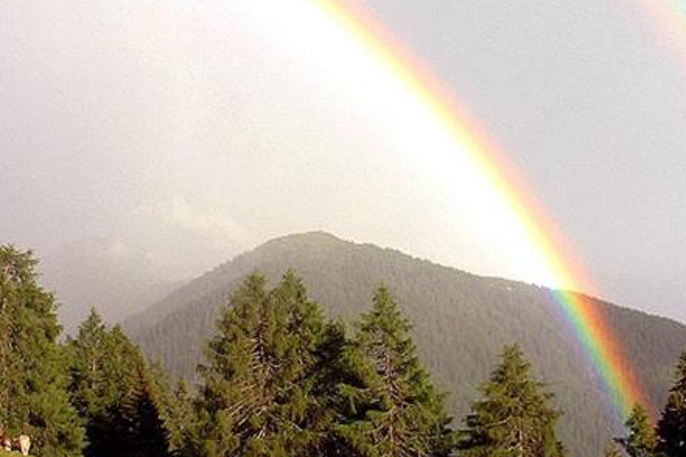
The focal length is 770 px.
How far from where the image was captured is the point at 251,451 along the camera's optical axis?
191ft

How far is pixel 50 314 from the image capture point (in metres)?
77.5

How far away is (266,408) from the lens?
194 ft

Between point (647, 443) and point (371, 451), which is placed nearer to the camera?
point (371, 451)

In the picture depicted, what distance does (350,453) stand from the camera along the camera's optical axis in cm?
5982

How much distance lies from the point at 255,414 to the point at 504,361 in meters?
20.8

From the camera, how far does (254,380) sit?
2360 inches

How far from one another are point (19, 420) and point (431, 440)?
36.4m

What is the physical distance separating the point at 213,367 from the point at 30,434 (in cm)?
2141

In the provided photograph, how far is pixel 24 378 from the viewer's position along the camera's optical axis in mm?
71047

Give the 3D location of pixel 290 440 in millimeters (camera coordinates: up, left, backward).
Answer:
(-15755, 4132, -59057)

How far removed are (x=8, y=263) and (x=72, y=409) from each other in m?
15.6

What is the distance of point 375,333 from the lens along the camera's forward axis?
60818 mm

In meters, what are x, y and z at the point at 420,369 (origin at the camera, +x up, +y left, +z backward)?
(-10.99, -5.90, -62.53)

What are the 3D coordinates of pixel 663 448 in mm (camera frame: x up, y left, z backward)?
(-19021, -27619, -71293)

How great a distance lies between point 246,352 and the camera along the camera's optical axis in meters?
60.3

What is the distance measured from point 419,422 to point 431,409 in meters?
5.46

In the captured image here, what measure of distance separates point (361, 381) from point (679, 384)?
30881 mm

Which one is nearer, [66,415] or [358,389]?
[358,389]

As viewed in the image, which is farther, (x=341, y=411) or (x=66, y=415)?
(x=66, y=415)

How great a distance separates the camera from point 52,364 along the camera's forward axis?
74219 mm
